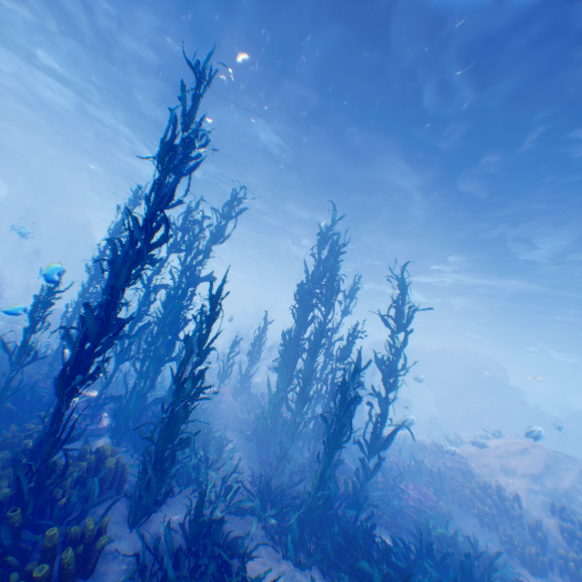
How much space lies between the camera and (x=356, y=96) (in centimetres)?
991

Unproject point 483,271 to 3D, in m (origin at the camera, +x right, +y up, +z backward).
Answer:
(12.77, 1.30, -19.33)

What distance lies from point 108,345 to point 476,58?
11.0m

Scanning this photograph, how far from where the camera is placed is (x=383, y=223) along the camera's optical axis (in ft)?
57.4

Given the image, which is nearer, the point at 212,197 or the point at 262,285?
the point at 212,197

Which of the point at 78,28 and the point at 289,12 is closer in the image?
the point at 289,12

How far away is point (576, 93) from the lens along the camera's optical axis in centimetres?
772

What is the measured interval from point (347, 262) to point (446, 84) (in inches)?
707

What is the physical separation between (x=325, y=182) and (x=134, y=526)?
587 inches

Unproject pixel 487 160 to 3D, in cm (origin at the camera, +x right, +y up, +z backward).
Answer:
(723, 479, -1069)

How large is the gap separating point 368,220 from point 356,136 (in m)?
6.72

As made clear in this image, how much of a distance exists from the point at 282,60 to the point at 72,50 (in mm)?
9489

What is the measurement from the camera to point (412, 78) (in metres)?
8.72

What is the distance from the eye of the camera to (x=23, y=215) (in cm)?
2734

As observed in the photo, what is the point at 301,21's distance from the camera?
819cm

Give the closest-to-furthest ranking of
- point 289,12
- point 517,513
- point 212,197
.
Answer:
point 289,12
point 517,513
point 212,197

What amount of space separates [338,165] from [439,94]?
17.5 feet

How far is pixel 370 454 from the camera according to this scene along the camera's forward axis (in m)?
7.74

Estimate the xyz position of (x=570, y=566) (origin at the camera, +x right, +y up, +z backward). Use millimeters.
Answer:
(7102, -7010, -7391)

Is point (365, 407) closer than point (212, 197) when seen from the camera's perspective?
No

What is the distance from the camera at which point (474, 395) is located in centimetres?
2827

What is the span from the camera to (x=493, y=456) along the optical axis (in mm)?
11789

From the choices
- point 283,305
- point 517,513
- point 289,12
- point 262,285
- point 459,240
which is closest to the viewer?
point 289,12
